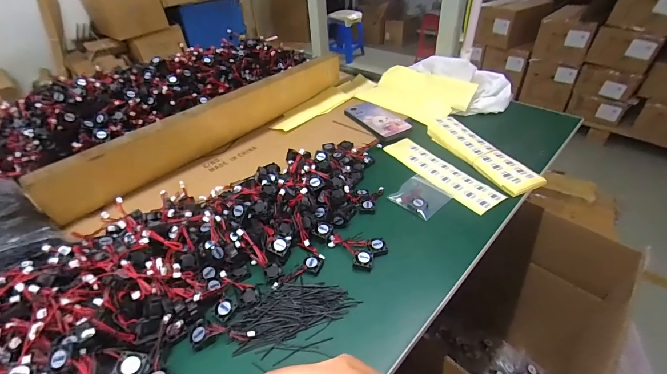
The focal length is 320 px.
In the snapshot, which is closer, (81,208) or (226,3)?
(81,208)

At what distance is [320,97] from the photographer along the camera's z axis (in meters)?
0.817

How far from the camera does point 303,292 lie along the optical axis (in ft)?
1.342

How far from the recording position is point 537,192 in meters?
1.012

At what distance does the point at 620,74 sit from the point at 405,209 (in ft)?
4.506

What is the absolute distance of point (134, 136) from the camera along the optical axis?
1.840 ft

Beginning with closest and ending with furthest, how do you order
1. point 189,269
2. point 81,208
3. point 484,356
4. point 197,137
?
1. point 189,269
2. point 81,208
3. point 197,137
4. point 484,356

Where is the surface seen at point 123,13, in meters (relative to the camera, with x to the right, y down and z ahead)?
(-1.307, -1.076, 2.006)

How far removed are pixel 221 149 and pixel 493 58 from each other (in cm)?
170.6

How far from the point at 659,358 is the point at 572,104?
131.4 centimetres

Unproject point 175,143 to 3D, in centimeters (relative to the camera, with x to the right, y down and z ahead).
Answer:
(-30.0, -8.3, 61.4)

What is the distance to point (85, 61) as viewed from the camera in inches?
84.55

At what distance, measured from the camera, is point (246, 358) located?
1.178 feet

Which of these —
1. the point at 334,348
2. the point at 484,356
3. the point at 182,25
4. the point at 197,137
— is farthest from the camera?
the point at 182,25

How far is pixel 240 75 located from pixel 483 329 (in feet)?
3.411

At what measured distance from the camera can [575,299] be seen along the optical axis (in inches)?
29.38

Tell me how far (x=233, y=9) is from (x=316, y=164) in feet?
7.697

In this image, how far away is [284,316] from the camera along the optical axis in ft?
1.274

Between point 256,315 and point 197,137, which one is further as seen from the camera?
point 197,137

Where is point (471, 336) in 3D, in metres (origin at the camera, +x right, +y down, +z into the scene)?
(0.429, 0.464, 1.001)

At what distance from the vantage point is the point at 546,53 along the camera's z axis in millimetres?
1511

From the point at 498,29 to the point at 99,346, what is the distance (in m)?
1.928

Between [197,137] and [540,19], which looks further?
[540,19]
